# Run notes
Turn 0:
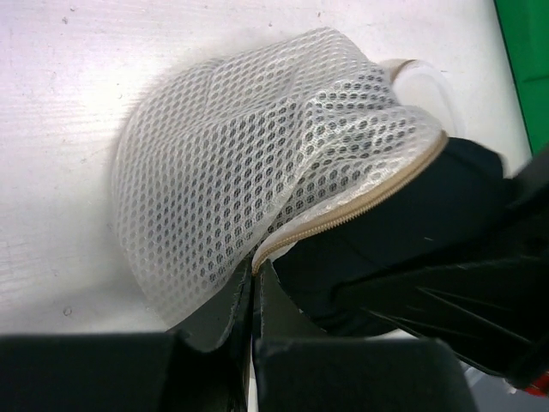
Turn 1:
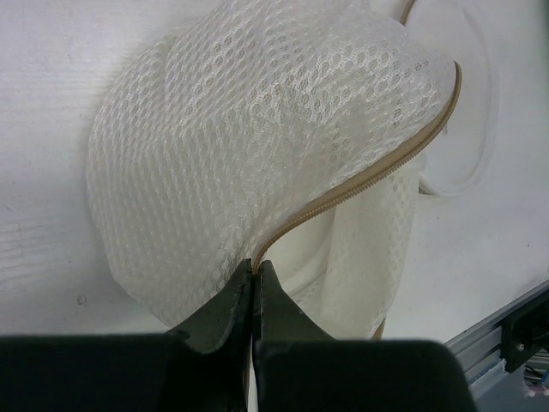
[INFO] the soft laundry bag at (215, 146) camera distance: 149 millimetres
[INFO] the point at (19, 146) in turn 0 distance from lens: 153 millimetres
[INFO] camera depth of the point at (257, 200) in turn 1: 149 millimetres
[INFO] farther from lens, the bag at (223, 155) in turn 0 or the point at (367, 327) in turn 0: the point at (367, 327) in turn 0
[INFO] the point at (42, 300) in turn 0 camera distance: 163 millimetres
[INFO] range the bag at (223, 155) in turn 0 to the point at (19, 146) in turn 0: 97 millimetres
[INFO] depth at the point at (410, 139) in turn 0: 129 millimetres
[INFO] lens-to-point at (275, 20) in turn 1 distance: 152 millimetres
